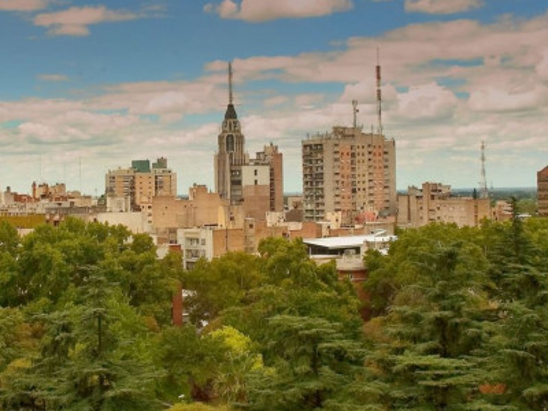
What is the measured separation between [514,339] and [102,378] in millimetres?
11832

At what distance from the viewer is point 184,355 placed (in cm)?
4811

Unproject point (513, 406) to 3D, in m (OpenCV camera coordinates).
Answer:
(6.35, 5.34, 26.76)

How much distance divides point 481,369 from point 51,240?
1869 inches

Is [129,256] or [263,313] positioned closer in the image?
[263,313]

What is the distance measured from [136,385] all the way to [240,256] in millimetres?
52635

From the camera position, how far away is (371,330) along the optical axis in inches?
2155

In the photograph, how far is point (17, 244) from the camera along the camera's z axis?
71.7 metres

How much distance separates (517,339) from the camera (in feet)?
94.1

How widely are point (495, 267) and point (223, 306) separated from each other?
111ft

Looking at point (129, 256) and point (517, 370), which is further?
point (129, 256)

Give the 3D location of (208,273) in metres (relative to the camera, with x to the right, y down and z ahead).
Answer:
(-4.92, 5.13, 75.07)

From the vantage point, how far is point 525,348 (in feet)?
93.1

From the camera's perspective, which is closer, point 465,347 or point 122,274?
point 465,347

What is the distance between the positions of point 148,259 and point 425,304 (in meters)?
40.6

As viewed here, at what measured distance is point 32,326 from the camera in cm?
5390

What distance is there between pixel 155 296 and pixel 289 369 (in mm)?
43284

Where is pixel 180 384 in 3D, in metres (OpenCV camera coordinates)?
(-4.52, 8.61, 47.72)

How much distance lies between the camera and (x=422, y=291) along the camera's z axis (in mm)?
31601

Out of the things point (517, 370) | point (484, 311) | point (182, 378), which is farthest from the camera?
point (182, 378)

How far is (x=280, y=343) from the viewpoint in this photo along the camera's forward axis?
25.7m

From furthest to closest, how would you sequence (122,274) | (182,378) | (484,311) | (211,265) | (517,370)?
(211,265) → (122,274) → (182,378) → (484,311) → (517,370)

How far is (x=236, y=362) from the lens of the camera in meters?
46.5
